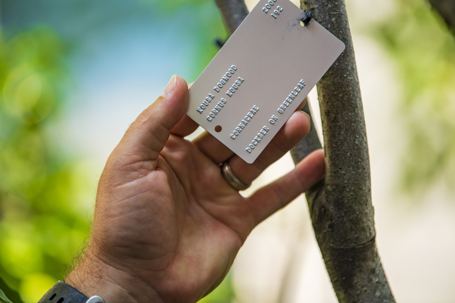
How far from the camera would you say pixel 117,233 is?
14.1cm

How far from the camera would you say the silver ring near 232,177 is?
17.9cm

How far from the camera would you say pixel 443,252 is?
22.1cm

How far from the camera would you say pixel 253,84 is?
14.6cm

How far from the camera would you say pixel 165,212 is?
14.9cm

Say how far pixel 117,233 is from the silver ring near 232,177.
6.8cm

